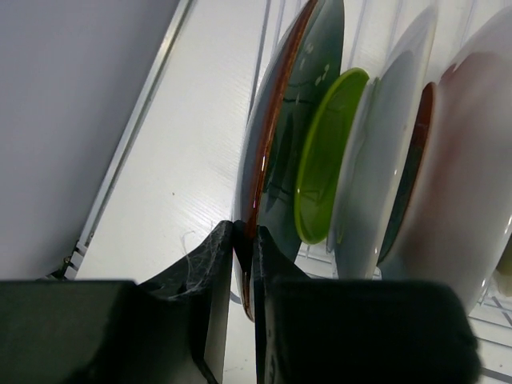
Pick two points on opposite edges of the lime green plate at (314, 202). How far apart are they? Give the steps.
True size ≈ 12.5 cm
Edges: (302, 239), (347, 71)
Apparent size = √((347 − 302)² + (239 − 71)²) = 174 px
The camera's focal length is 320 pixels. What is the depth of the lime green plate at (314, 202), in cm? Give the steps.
Distance from the camera = focal length × true size / apparent size = 320 × 12.5 / 174 = 23.0 cm
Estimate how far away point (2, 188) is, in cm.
32.4
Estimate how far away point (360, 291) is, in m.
0.034
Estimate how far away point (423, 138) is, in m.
0.164
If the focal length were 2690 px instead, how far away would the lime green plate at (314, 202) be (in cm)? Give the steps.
Distance from the camera = focal length × true size / apparent size = 2690 × 12.5 / 174 = 193.2 cm
